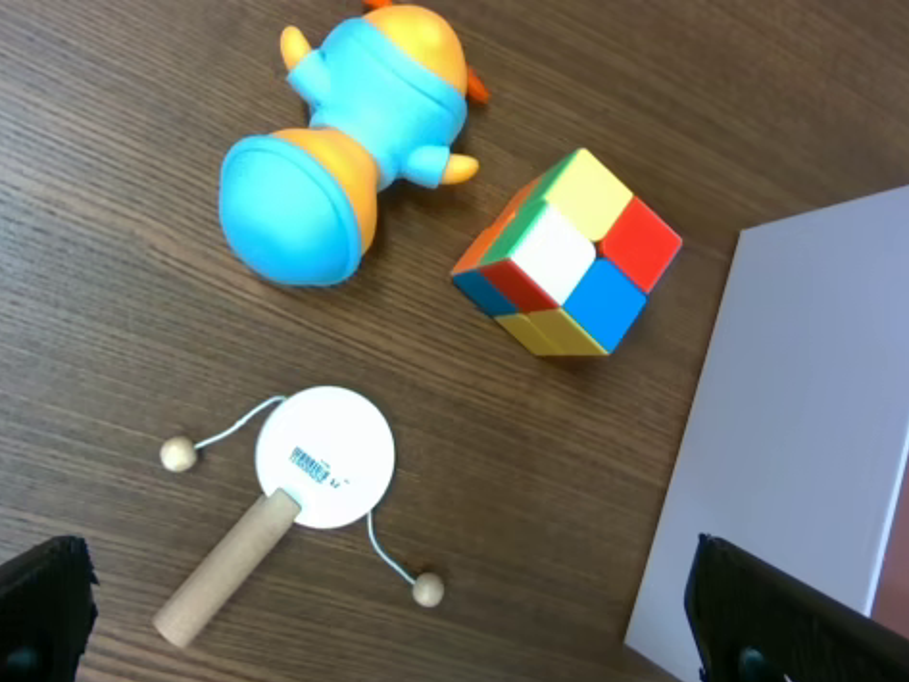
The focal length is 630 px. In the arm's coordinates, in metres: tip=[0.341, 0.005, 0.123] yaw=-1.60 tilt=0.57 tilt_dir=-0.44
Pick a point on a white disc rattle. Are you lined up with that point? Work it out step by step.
White disc rattle: at (325, 450)
Going straight down, the gripper lands at: (296, 465)
Offset right in the image ≈ 0.010 m
Offset up in the image ≈ 0.005 m
Image right, in the arm's axes = (cos(yaw), sin(yaw)) = (cos(-1.60), sin(-1.60)) = (-0.029, -1.000)
Image up, in the arm's axes = (-sin(yaw), cos(yaw)) = (1.000, -0.029)
Move = offset right × image right + offset up × image up = 0.010 × (-0.029, -1.000) + 0.005 × (1.000, -0.029) = (0.005, -0.010) m
Goal = tip + move = (0.341, 0.005) + (0.005, -0.010) = (0.346, -0.005) m
Length of the move = √(0.005² + (-0.010)²) = 0.011 m
Lined up (within 0.02 m)? 0.011 < 0.02, so yes
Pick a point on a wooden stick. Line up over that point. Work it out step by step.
Wooden stick: at (266, 521)
Going straight down, the gripper lands at: (296, 465)
Offset right in the image ≈ -0.010 m
Offset up in the image ≈ -0.018 m
Image right, in the arm's axes = (cos(yaw), sin(yaw)) = (cos(-1.60), sin(-1.60)) = (-0.029, -1.000)
Image up, in the arm's axes = (-sin(yaw), cos(yaw)) = (1.000, -0.029)
Move = offset right × image right + offset up × image up = -0.010 × (-0.029, -1.000) + (-0.018) × (1.000, -0.029) = (-0.018, 0.011) m
Goal = tip + move = (0.341, 0.005) + (-0.018, 0.011) = (0.323, 0.016) m
Length of the move = √((-0.018)² + 0.011²) = 0.021 m
Lined up before moving (within 0.02 m)? 0.021 ≥ 0.02, so no
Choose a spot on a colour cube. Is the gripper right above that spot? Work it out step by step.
Colour cube: at (560, 269)
Going straight down, the gripper lands at: (296, 465)
Offset right in the image ≈ 0.079 m
Offset up in the image ≈ 0.066 m
Image right, in the arm's axes = (cos(yaw), sin(yaw)) = (cos(-1.60), sin(-1.60)) = (-0.029, -1.000)
Image up, in the arm's axes = (-sin(yaw), cos(yaw)) = (1.000, -0.029)
Move = offset right × image right + offset up × image up = 0.079 × (-0.029, -1.000) + 0.066 × (1.000, -0.029) = (0.064, -0.081) m
Goal = tip + move = (0.341, 0.005) + (0.064, -0.081) = (0.405, -0.076) m
Length of the move = √(0.064² + (-0.081)²) = 0.103 m
Lined up (within 0.02 m)? 0.103 ≥ 0.02, so no
